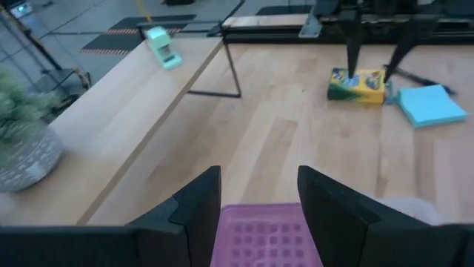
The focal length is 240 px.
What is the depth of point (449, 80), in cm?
45.2
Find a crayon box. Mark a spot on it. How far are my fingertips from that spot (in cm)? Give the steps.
Where the fingertips would meet: pixel (260, 177), depth ≈ 11.0 cm
Crayon box: pixel (358, 84), depth ≈ 45.7 cm
Forward = object depth − fingertip depth = 45.7 − 11.0 = 34.7 cm
Right of the fingertips ≈ 21.9 cm
Down from the fingertips ≈ -11.8 cm
Distance = √(forward² + right² + down²) = √(34.7² + 21.9² + (-11.8)²) = 42.7 cm
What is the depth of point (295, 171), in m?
0.39
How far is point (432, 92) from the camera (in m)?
0.42
